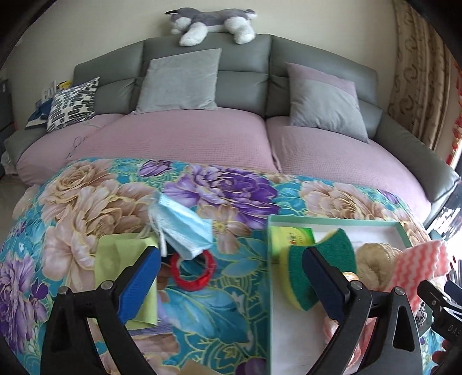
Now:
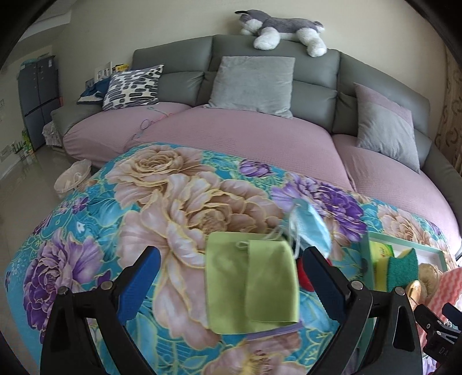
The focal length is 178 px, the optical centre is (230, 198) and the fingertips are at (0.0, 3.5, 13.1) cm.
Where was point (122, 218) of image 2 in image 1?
[45, 234]
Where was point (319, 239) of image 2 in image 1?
[191, 232]
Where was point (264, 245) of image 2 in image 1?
[128, 243]
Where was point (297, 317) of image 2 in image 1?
[153, 318]
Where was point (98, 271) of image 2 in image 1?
[31, 281]
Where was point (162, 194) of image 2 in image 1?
[72, 208]
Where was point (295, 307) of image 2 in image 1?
[150, 307]
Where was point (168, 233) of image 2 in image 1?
[72, 242]
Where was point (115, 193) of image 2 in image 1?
[42, 213]
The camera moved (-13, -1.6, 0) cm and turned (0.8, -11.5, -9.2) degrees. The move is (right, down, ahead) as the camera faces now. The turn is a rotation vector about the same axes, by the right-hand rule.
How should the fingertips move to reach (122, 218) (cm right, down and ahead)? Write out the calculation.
In image 1: (45, 234)
Lens distortion: too large to triangulate
Depth ≈ 24.9 cm
Right of the camera ≈ -17.4 cm
Down from the camera ≈ 3.2 cm
Offset = (right, down, depth) - fingertips = (-17.4, 3.2, 24.9) - (0.0, 3.5, 13.1) = (-17.4, -0.3, 11.8) cm
Would the fingertips close on that exact spot? no
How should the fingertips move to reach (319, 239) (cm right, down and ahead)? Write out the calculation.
In image 1: (191, 232)
Lens distortion: too large to triangulate
Depth ≈ 20.6 cm
Right of the camera ≈ 11.6 cm
Down from the camera ≈ 5.3 cm
Offset = (right, down, depth) - fingertips = (11.6, 5.3, 20.6) - (0.0, 3.5, 13.1) = (11.6, 1.8, 7.5) cm
Would the fingertips close on that exact spot? no
